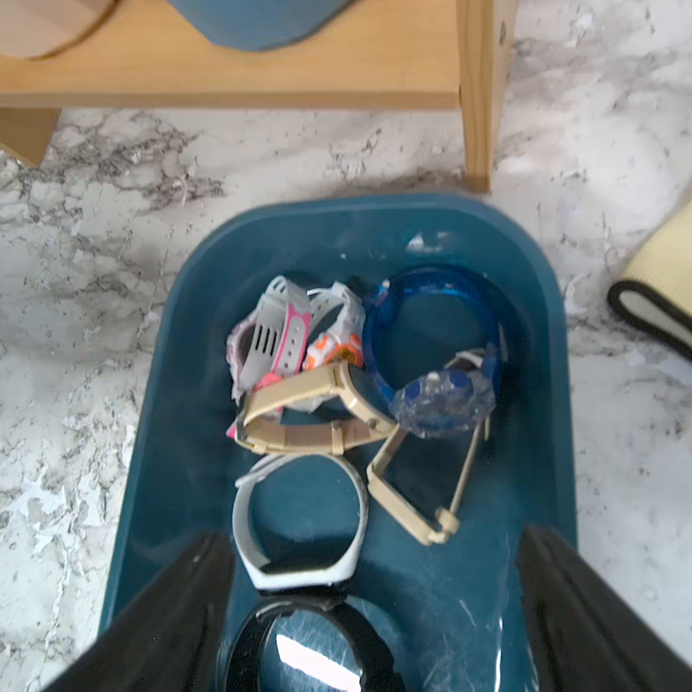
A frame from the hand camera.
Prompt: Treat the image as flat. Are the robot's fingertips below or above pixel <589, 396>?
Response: In the image, the robot's fingertips are below pixel <589, 396>.

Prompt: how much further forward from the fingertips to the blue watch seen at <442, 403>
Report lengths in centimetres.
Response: Looks like 6.9 centimetres.

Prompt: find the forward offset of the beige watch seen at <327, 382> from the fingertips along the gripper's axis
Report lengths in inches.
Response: Estimated 3.6 inches.

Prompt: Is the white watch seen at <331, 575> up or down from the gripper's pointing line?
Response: It's down in the gripper's frame.

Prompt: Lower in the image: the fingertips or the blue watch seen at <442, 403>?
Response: In the image, the fingertips appear lower than the blue watch seen at <442, 403>.

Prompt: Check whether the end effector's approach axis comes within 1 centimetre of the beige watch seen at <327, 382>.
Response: no

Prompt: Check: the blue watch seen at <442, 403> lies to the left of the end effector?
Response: no

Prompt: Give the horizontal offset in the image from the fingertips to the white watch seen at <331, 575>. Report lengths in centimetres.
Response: Maybe 1.4 centimetres left.

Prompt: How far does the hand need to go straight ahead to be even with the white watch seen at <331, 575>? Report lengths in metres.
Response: Around 0.056 metres to go.

